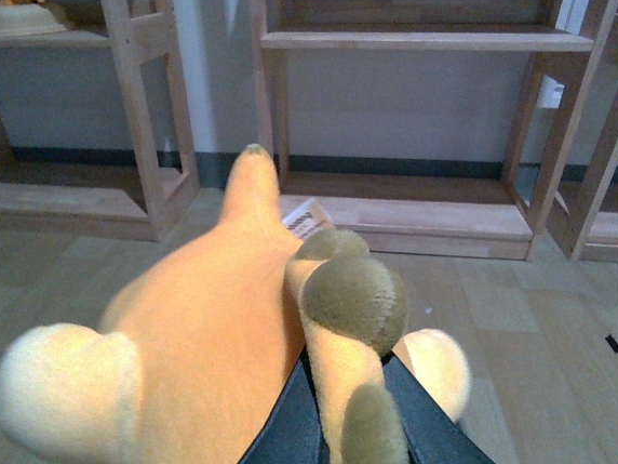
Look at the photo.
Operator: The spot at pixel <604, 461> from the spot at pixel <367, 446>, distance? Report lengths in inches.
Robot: 30.1
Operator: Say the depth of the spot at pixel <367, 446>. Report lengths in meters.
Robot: 0.061
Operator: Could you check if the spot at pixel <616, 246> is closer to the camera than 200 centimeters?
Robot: yep
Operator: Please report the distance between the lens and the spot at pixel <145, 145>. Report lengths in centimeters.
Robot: 99.9
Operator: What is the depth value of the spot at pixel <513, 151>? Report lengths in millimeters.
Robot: 1210
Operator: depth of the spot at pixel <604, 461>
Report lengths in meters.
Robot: 0.623
